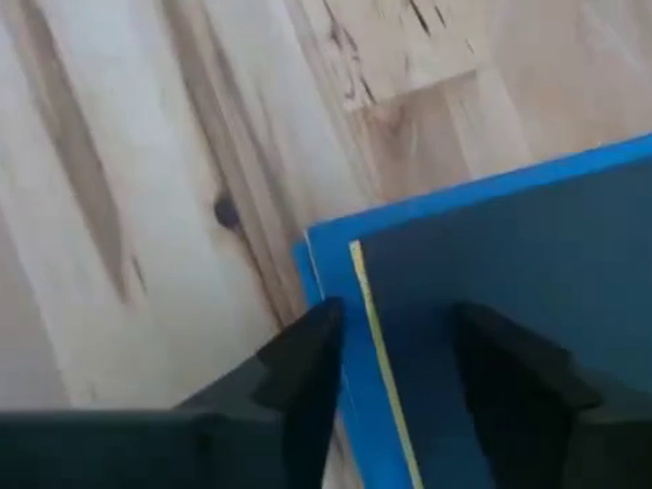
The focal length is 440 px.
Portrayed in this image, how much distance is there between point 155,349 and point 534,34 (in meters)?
0.13

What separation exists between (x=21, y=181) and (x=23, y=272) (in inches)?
0.87

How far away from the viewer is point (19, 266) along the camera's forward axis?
0.11 meters

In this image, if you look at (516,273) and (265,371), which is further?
(516,273)

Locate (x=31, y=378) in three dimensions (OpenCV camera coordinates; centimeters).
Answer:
(-6.8, 3.1, 10.9)

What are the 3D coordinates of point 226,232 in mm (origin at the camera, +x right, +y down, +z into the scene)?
(-24, -3, 112)

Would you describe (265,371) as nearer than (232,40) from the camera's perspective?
Yes

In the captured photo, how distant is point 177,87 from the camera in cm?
11.5

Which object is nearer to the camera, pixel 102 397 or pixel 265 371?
pixel 265 371

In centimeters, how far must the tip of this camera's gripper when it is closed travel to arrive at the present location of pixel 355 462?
3.7

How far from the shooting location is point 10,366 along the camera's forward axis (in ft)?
0.36

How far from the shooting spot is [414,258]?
0.11 metres

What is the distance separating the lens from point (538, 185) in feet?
0.36

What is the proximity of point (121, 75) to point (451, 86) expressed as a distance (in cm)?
8.4

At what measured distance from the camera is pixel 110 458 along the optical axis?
3.6 cm

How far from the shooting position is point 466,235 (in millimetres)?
108

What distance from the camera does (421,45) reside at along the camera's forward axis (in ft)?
0.38

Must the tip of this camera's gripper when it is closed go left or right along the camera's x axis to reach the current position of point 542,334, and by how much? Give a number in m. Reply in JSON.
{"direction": "right", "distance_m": 0.034}

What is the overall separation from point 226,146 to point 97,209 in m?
0.04

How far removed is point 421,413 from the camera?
10.5cm

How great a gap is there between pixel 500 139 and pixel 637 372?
7.0 centimetres

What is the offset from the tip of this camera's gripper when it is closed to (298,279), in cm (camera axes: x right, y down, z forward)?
(-2.7, -1.0, 0.4)

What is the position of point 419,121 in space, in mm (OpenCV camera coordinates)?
(24, -32, 114)

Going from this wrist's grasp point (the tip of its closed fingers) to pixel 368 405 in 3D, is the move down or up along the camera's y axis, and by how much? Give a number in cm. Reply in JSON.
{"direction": "down", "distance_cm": 2.0}

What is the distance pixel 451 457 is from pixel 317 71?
0.336ft
